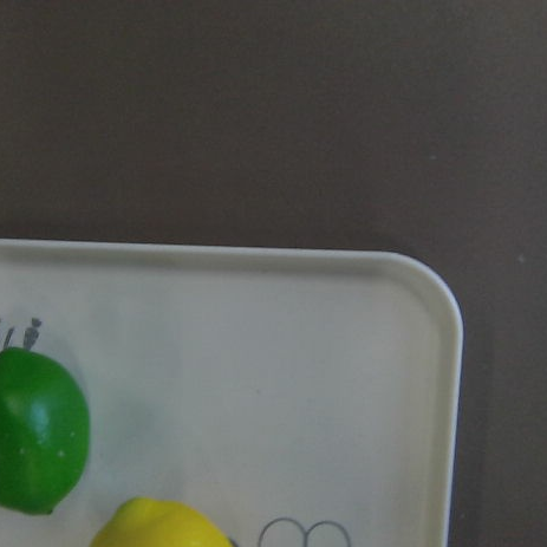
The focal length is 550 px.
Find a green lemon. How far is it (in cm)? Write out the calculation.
Pixel: (20, 425)
Edge pixels: (1, 505), (42, 354)
Size in the image = sqrt((42 - 1)^2 + (505 - 354)^2) = 156 px
Real size: about 6.3 cm
Depth = focal length * real size / size in the image = 550 * 6.3 / 156 = 22.2 cm
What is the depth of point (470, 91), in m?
0.230
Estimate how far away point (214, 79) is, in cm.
24.5
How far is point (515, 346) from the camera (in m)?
0.234
